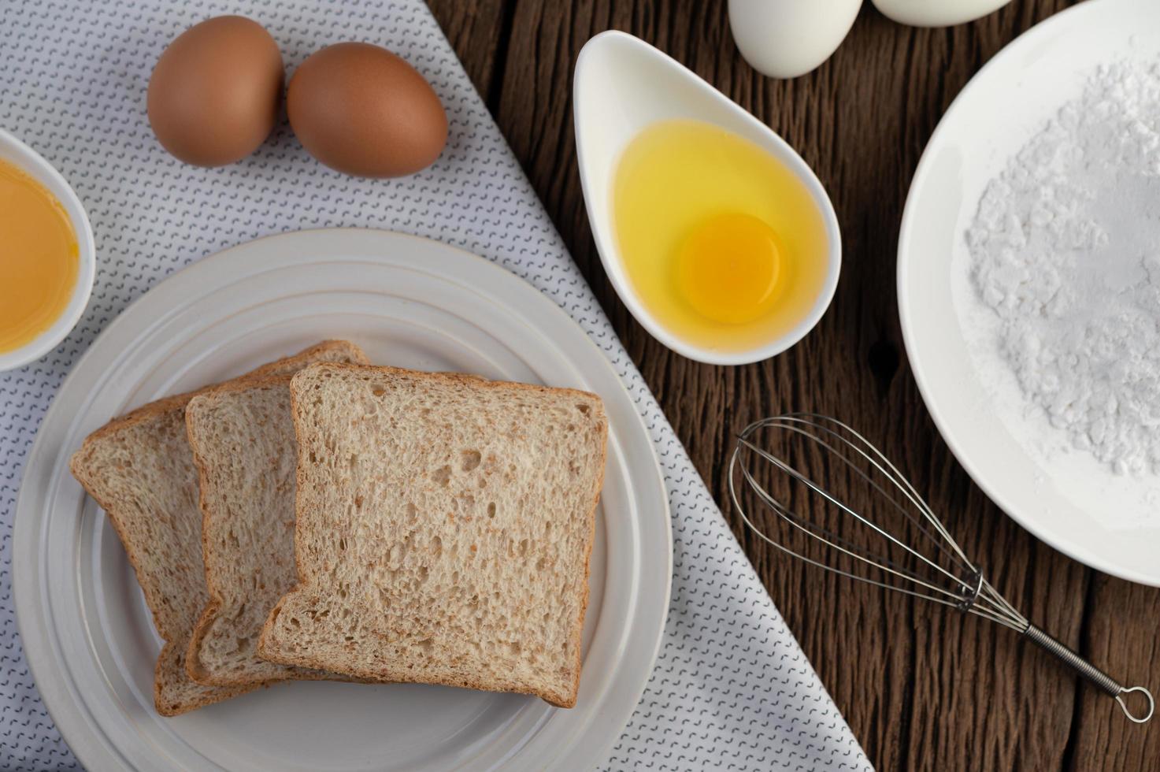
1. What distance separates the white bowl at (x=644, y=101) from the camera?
427 millimeters
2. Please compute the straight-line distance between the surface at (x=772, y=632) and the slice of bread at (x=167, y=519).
219 millimeters
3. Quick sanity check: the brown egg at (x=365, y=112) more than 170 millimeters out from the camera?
yes
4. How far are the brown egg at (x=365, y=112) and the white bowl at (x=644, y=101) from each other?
97 millimeters
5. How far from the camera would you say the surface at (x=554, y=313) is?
430 millimeters
